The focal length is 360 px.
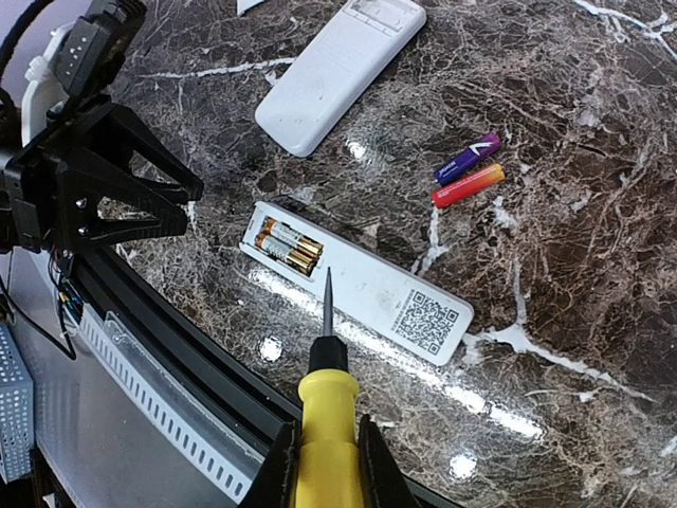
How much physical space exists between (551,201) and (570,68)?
0.086 metres

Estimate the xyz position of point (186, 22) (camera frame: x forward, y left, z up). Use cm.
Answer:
(30.4, 14.7, 24.1)

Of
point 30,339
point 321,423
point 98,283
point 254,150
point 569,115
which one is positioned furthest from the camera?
point 30,339

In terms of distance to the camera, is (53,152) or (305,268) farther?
(305,268)

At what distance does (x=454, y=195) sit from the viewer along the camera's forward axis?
187 millimetres

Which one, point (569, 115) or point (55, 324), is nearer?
point (569, 115)

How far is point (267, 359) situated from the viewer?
0.247 meters

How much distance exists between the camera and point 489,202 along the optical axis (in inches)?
7.36

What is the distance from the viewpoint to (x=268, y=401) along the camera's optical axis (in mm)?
247

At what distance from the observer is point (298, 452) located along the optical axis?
82 mm

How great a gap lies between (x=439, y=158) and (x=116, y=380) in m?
0.370

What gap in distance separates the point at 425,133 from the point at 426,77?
0.039m

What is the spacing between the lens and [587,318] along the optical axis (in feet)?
0.528

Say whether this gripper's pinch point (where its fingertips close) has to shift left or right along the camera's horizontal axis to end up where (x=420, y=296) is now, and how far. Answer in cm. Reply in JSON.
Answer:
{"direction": "right", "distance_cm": 4.7}

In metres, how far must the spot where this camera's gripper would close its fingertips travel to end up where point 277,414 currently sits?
0.167

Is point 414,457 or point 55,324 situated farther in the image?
point 55,324

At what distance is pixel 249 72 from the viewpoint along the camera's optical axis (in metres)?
0.263

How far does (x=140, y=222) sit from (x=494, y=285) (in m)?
0.204

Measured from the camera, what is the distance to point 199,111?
28.5cm

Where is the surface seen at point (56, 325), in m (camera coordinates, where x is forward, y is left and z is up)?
(0.399, 0.377, -0.098)

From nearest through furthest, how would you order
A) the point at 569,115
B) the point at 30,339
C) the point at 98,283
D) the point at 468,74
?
the point at 569,115 < the point at 468,74 < the point at 98,283 < the point at 30,339

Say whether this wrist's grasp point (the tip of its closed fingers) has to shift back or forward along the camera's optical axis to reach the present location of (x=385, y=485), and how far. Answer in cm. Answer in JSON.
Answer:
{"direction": "back", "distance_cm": 2.8}

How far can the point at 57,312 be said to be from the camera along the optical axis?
392 millimetres

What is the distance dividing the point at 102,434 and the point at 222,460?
0.213m

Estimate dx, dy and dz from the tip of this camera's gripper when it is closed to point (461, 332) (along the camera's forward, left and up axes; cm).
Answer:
(7.8, -6.7, 1.3)

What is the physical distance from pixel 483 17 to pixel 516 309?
0.603ft

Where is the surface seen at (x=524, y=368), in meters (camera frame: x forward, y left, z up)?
(0.175, -0.109, -0.063)
